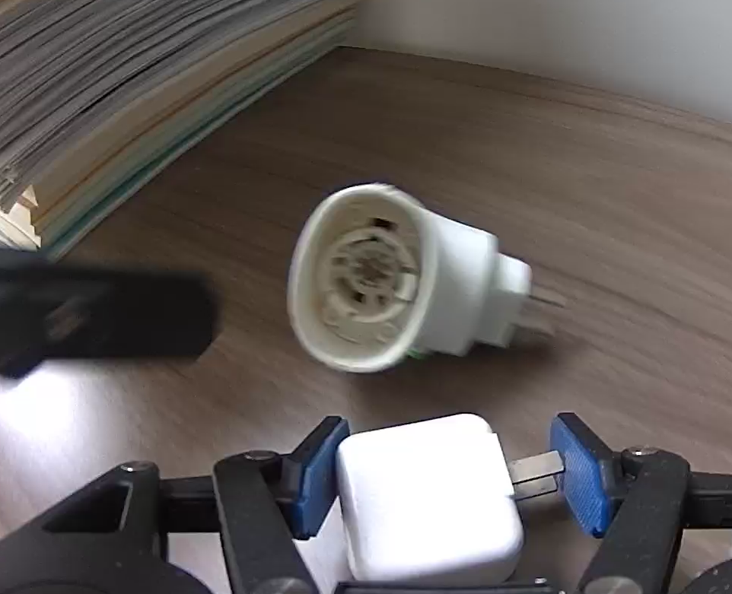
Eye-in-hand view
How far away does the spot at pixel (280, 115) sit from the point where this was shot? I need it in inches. Roughly 13.5in
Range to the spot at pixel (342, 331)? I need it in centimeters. Roughly 17.1cm
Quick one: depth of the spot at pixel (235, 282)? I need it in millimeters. Roughly 239mm
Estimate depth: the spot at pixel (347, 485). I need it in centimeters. Roughly 11.3cm
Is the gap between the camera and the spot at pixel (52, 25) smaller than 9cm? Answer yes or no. No
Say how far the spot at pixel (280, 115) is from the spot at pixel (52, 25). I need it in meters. Roughly 0.159m
